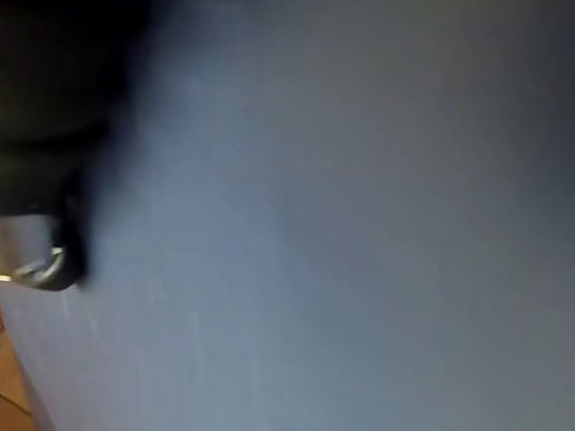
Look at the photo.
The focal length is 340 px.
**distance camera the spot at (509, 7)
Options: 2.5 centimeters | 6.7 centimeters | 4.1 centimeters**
2.5 centimeters

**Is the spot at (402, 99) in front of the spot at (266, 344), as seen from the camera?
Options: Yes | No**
Yes

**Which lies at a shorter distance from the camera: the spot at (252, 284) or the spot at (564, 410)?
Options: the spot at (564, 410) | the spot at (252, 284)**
the spot at (564, 410)

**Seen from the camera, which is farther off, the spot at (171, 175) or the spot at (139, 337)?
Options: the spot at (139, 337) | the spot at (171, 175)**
the spot at (139, 337)

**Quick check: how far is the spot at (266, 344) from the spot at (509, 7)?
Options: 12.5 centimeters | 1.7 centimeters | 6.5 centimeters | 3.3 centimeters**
6.5 centimeters

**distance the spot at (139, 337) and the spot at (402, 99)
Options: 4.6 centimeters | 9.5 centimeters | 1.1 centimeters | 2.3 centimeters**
9.5 centimeters

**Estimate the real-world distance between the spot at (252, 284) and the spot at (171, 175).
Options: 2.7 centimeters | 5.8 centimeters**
2.7 centimeters

